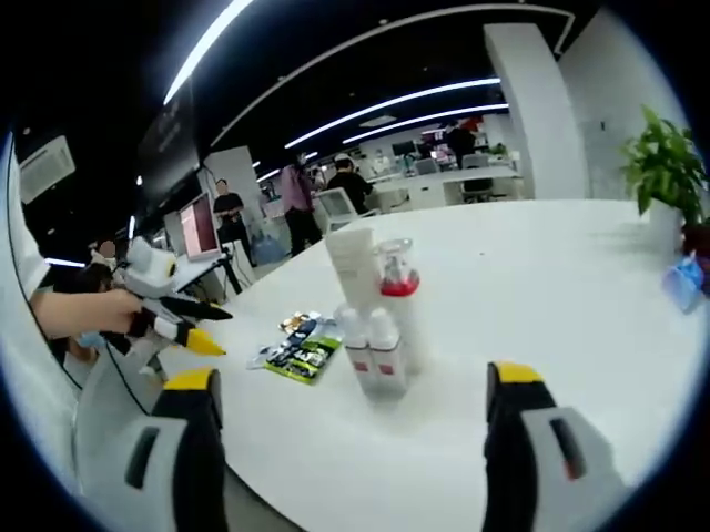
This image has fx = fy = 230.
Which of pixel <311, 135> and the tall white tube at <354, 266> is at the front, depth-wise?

The tall white tube at <354, 266>.

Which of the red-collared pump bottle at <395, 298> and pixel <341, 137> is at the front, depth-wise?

The red-collared pump bottle at <395, 298>.

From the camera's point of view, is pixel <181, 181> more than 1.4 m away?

No.

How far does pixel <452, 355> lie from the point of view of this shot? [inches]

Around 10.6 in.

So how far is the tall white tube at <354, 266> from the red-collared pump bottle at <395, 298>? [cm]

Around 5.6 cm.

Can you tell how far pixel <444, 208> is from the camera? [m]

Around 1.012 m.

